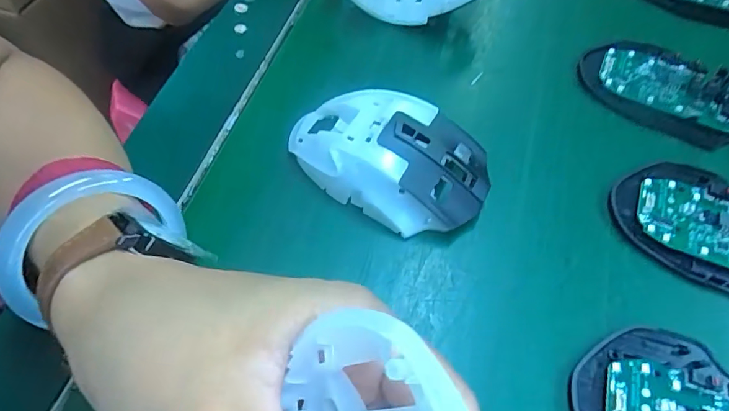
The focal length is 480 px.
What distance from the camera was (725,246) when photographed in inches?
9.95

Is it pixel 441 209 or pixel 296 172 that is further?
pixel 296 172

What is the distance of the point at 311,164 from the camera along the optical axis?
10.49 inches

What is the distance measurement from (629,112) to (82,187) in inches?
12.26

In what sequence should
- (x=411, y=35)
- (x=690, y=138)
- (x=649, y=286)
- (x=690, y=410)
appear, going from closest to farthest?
(x=690, y=410)
(x=649, y=286)
(x=690, y=138)
(x=411, y=35)

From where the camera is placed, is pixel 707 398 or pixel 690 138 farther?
pixel 690 138

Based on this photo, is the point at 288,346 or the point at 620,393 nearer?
the point at 288,346

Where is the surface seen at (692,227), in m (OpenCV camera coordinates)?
(0.178, 0.012, 0.258)

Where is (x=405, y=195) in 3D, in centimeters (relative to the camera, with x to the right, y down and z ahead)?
(2.1, -0.5, 24.9)

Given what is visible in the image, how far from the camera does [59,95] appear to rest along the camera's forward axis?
25.0 centimetres

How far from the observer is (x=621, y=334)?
23.1 cm

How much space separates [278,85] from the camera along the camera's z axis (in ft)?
1.090

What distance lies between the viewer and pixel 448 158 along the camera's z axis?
10.02 inches

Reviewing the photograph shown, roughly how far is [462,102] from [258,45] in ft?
0.484

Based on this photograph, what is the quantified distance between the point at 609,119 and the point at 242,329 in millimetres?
281

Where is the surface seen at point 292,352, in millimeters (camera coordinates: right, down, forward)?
(-19, 39, 126)

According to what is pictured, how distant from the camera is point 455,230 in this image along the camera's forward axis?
25.5 cm

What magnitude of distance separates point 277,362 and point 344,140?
154 millimetres

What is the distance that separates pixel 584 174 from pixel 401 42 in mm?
156

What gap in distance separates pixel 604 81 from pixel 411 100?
0.471ft

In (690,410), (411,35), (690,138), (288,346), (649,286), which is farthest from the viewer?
(411,35)

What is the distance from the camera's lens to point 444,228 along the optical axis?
25.6 cm

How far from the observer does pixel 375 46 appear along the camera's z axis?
0.349 meters
